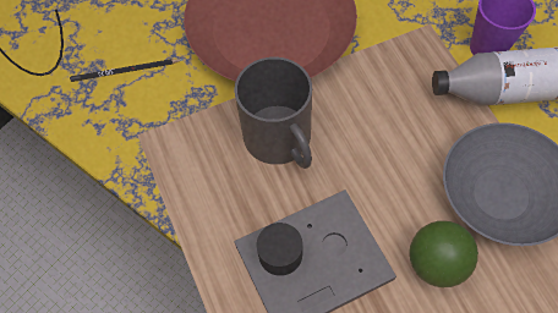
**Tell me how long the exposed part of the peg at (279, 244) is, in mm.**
35 mm

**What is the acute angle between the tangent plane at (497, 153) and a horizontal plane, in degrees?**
35°

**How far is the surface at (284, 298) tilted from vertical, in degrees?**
90°

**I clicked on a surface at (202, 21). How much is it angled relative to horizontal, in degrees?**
34°

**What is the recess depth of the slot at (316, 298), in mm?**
5 mm

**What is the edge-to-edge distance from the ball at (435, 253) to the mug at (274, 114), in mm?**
139 mm

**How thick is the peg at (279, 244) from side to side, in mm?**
49 mm

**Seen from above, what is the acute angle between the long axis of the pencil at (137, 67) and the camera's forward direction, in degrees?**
83°

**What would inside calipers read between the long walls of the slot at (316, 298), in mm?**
13 mm

